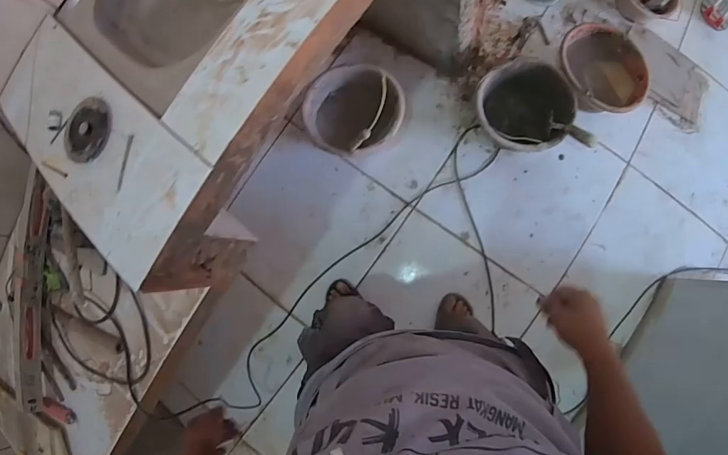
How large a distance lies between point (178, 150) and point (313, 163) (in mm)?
953

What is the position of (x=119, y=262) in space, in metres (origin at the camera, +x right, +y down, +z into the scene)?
(-0.301, 0.053, 0.483)

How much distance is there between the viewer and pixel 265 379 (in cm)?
135.9

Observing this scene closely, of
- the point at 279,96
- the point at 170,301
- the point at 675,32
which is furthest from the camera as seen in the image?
the point at 675,32

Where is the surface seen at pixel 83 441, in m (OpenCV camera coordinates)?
(-0.596, 0.488, 0.718)

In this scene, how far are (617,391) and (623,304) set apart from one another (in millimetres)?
968

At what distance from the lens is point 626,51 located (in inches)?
41.90

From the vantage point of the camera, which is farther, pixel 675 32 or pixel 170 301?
pixel 675 32

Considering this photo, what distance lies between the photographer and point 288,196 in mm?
1431

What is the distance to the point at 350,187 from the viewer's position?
1383 millimetres

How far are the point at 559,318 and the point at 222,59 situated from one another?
52.7 centimetres

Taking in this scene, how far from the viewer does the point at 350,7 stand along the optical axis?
50.0 centimetres

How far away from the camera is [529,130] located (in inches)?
47.43

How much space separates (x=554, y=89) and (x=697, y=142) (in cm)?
65.1

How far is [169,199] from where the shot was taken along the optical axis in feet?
1.557

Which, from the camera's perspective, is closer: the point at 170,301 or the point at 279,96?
the point at 279,96

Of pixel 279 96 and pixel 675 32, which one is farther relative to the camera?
pixel 675 32

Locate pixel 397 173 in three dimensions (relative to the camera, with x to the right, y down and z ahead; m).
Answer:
(0.105, -0.166, 1.355)

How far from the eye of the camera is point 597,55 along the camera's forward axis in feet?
3.492

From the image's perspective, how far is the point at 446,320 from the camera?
124.9 centimetres

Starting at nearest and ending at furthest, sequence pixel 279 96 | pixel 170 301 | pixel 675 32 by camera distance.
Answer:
pixel 279 96
pixel 170 301
pixel 675 32

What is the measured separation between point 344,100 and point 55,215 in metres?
0.900

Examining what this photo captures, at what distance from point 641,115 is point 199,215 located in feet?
4.523
